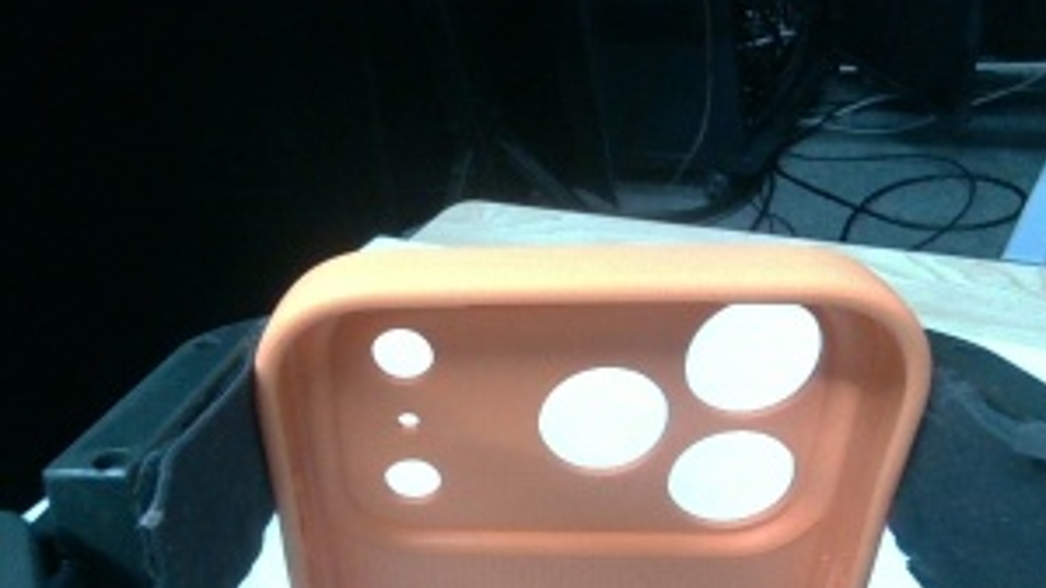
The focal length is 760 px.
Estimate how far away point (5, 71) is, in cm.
91.4
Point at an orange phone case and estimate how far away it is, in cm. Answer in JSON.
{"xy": [582, 523], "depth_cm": 9.8}
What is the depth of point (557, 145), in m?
1.61
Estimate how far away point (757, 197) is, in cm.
171.8
